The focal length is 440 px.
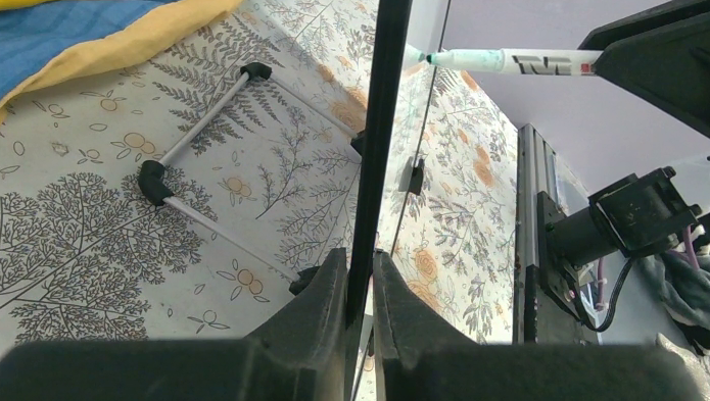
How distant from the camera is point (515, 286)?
44.6cm

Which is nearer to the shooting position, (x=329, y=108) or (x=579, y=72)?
(x=579, y=72)

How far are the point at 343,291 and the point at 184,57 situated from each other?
25.4 cm

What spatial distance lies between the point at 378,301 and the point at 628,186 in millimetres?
476

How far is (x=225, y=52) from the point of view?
1.093 ft

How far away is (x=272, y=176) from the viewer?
0.299m

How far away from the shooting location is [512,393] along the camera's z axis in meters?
0.031

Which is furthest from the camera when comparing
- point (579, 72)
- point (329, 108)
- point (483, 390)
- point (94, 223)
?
point (329, 108)

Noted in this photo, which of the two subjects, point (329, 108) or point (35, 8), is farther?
point (329, 108)

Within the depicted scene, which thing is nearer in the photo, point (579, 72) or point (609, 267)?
point (579, 72)

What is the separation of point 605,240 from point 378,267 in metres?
0.482

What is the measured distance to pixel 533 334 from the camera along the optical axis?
410 mm

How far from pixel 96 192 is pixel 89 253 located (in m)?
0.033

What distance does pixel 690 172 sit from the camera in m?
0.446

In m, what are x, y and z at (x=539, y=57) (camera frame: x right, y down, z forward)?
(0.076, -0.058, 0.177)

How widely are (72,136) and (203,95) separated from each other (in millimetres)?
92

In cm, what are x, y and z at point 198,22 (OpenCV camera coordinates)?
(-10.7, -12.2, 30.5)

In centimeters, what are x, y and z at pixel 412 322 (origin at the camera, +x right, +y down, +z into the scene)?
(1.1, 2.4, 8.4)

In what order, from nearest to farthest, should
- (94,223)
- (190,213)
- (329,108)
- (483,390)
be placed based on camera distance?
(483,390) < (94,223) < (190,213) < (329,108)

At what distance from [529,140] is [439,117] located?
276mm

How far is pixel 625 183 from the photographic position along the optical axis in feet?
1.582

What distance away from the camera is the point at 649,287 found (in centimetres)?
76.8

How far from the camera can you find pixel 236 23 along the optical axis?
36.1 centimetres
